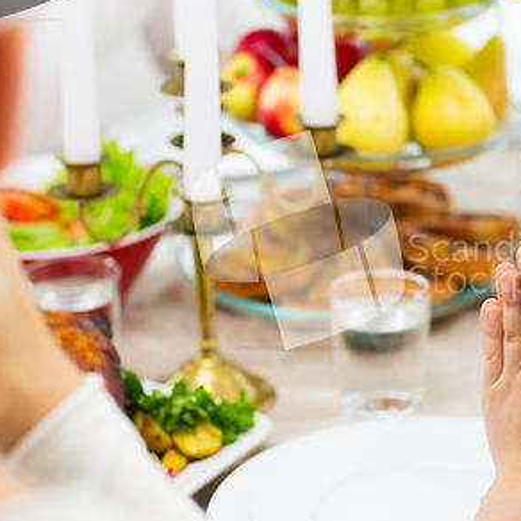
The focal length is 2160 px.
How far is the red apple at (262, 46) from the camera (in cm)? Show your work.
Endpoints: (239, 40), (297, 61)
Physical size ≈ 5.3 cm
Apparent size = √((297 − 239)² + (61 − 40)²) = 62 px
Distance = focal length × physical size ÷ apparent size = 2160 × 5.3 ÷ 62 = 184.6 cm
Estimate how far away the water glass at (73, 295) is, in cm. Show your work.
Endpoints: (26, 272), (121, 272)
Physical size ≈ 6.9 cm
Apparent size = 121 − 26 = 95 px
Distance = focal length × physical size ÷ apparent size = 2160 × 6.9 ÷ 95 = 156.9 cm
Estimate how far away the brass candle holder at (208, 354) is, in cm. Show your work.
Endpoints: (181, 195), (228, 400)
Physical size ≈ 15.5 cm
Apparent size = √((228 − 181)² + (400 − 195)²) = 210 px
Distance = focal length × physical size ÷ apparent size = 2160 × 15.5 ÷ 210 = 159.4 cm
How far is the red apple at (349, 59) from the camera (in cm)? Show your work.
Endpoints: (337, 36), (340, 82)
Physical size ≈ 3.9 cm
Apparent size = √((340 − 337)² + (82 − 36)²) = 46 px
Distance = focal length × physical size ÷ apparent size = 2160 × 3.9 ÷ 46 = 183.1 cm
